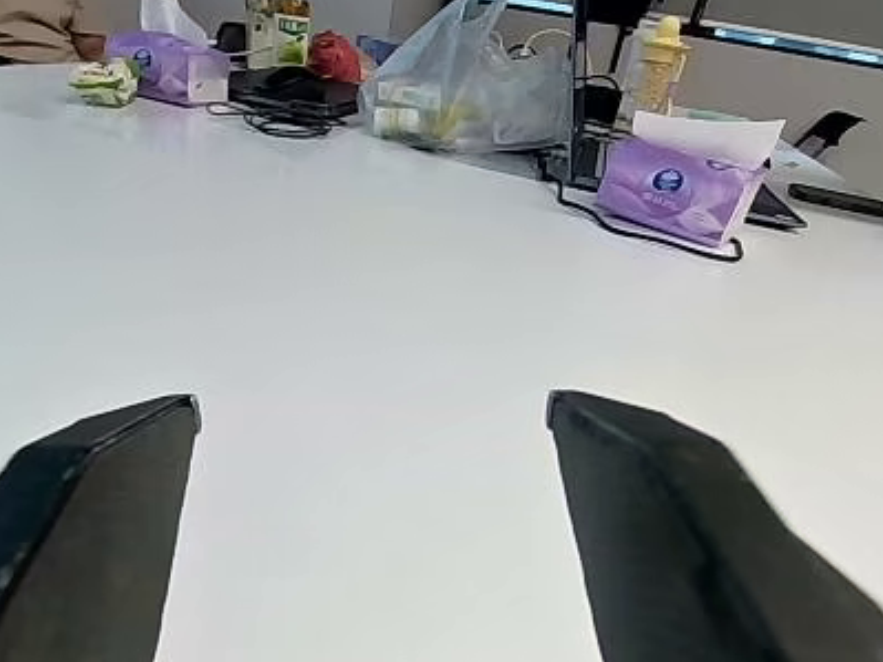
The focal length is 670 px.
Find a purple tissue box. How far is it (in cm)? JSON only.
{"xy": [673, 191], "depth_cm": 60.2}
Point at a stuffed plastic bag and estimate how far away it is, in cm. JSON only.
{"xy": [452, 91], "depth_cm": 78.3}
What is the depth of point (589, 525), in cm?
9.0
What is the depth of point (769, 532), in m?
0.061
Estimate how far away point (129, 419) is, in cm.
8.6
